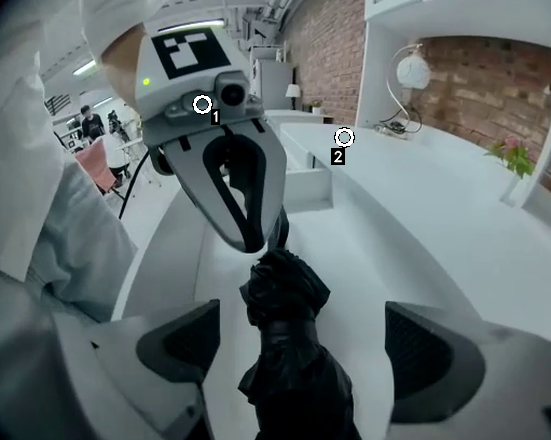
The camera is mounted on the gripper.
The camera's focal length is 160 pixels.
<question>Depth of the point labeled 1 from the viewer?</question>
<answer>The camera is 12.5 cm from the point labeled 1.</answer>
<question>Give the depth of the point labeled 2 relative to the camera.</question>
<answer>44.9 cm from the camera.</answer>
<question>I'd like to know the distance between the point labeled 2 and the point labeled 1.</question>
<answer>roughly 45.2 cm</answer>
